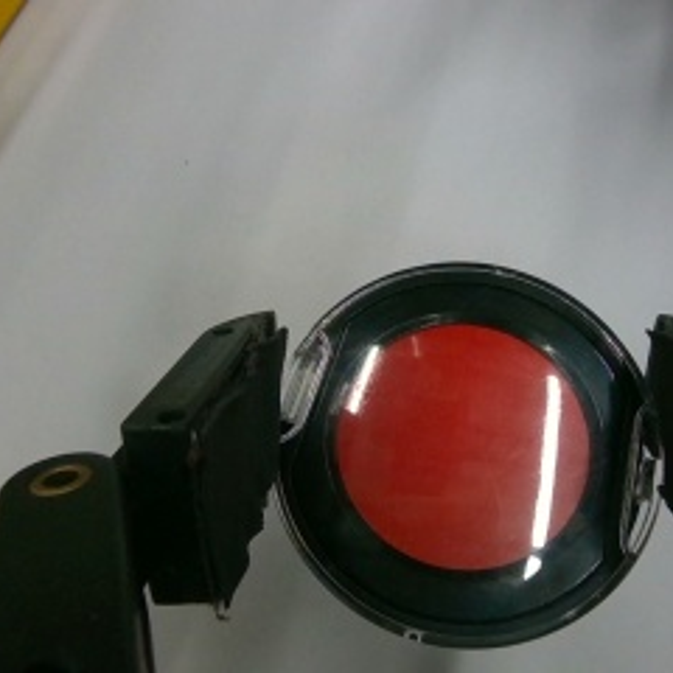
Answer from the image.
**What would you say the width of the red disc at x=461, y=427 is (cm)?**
Roughly 3.4 cm.

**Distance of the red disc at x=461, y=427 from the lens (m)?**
Roughly 0.082 m.

